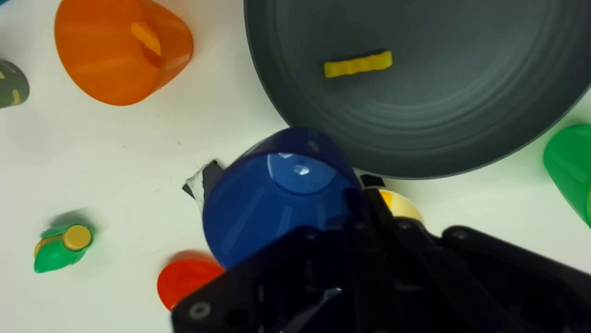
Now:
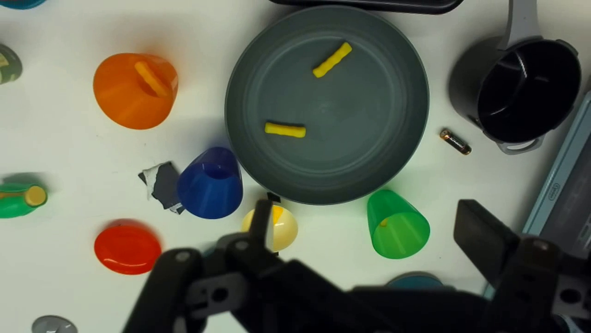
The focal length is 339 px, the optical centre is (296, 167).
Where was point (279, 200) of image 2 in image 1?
[381, 182]
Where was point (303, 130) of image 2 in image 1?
[387, 56]
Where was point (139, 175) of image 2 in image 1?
[183, 187]
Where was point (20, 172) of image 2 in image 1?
[64, 212]
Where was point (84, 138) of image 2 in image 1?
[111, 154]
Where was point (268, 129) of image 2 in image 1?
[330, 71]
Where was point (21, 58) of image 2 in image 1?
[23, 70]
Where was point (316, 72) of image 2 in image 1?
out of view
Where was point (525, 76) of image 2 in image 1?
out of view
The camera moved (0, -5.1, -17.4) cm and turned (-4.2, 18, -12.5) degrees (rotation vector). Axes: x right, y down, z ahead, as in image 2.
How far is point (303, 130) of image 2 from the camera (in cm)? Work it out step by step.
In image 1: (387, 56)
Lens distortion: small
Corrected for the turn = (387, 56) rotated by (4.2, -18, 12.5) degrees = (304, 44)
Parallax in y = 44 - 130 = -86 px
Pixels from centre = 44 - 167 = -123 px
Depth = (focal length * move down - pixels from centre * move ahead) / parallax = (339 * (-5.1) - (-123) * (-17.4)) / (-86) = (-1728.9 - 2140.2) / (-86) = -3869.1 / (-86) = 45.0 cm
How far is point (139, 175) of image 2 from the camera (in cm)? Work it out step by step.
In image 1: (183, 187)
Lens distortion: small
Corrected for the turn = (183, 187) rotated by (4.2, -18, 12.5) degrees = (47, 121)
Parallax in x = 47 - 139 = -92 px
Pixels from centre = 47 - 296 = -249 px
Depth = (focal length * move right - pixels from centre * move ahead) / parallax = (339 * 0 - (-249) * (-17.4)) / (-92) = (0 - 4332.6) / (-92) = -4332.6 / (-92) = 47.1 cm
